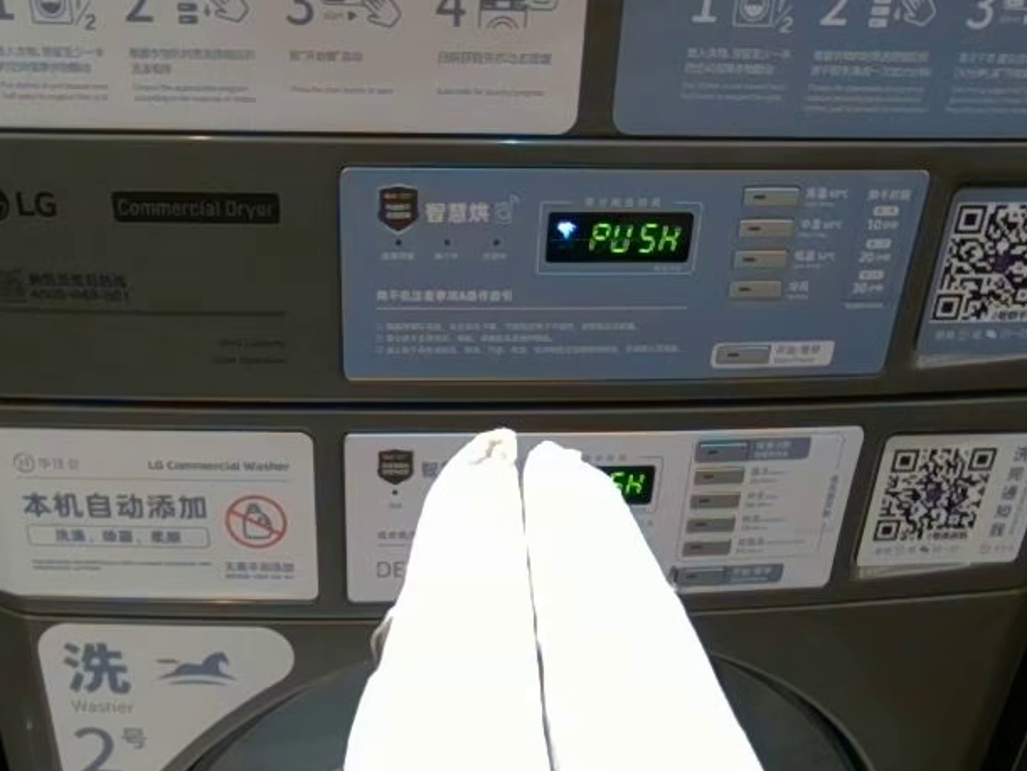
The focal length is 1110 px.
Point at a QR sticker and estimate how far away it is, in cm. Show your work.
Position in the image: (1004, 255)
Opposite edges: (1005, 202), (1005, 322)
Span in pixels = 322 − 202 = 120 px
Actual span ≈ 6.1 cm
Depth = focal length × actual span / span in pixels = 1110 × 6.1 / 120 = 56.4 cm
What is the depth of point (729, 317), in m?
0.553
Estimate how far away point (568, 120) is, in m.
0.499
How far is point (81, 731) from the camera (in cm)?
67.7
